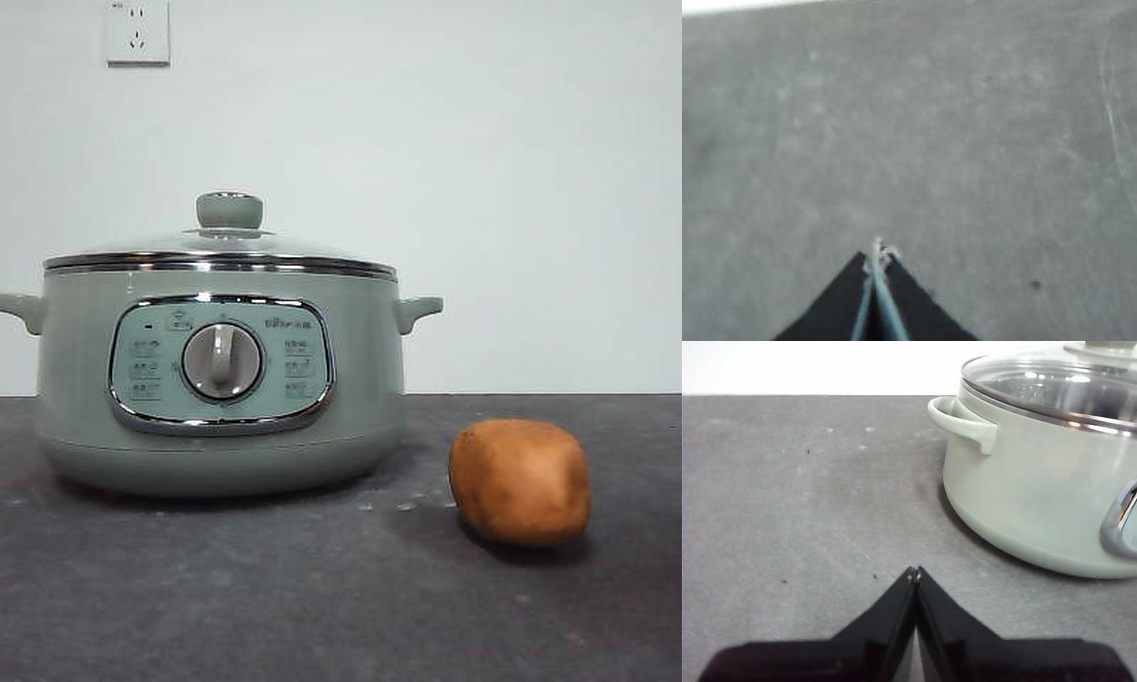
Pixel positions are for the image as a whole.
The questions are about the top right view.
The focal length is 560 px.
Prompt: Depth to pixel (x=700, y=293), please. A rough figure will do.
Response: 0.31 m

Prompt: Does pixel (x=1059, y=221) lie beyond 0.8 m of the camera?
Response: No

Prompt: Do you think pixel (x=921, y=170) or pixel (x=1072, y=15) is closer to the camera?
Response: Pixel (x=921, y=170)

Prompt: How long would a straight line from pixel (x=700, y=293) to pixel (x=1072, y=15) be? A rough figure will do.
Response: 0.46 m

